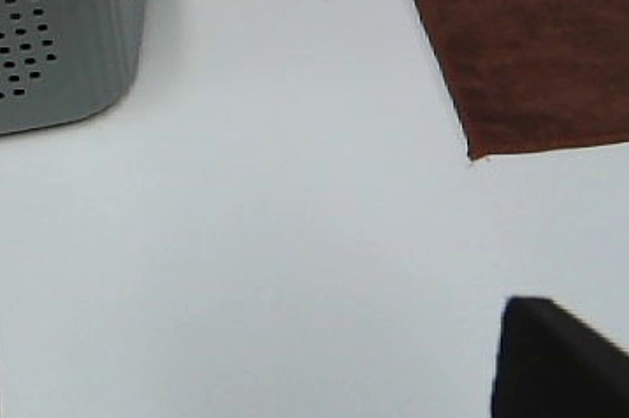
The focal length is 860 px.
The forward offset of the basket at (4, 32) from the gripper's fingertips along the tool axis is 11.9 inches.
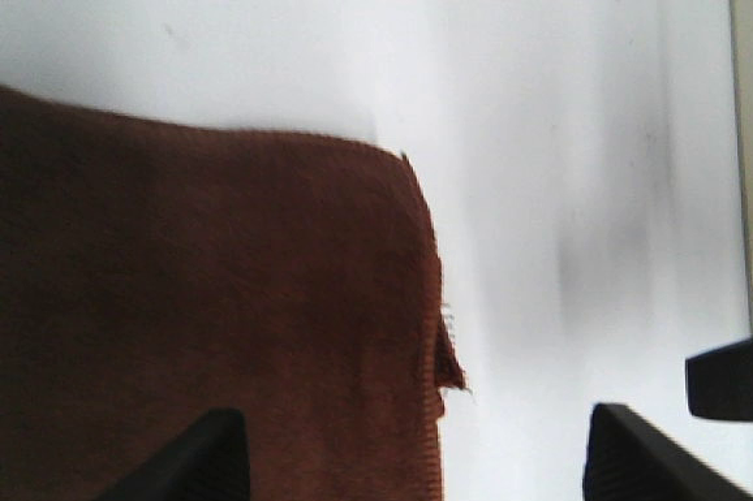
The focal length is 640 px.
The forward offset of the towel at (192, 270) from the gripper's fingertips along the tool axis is 2.9 inches.
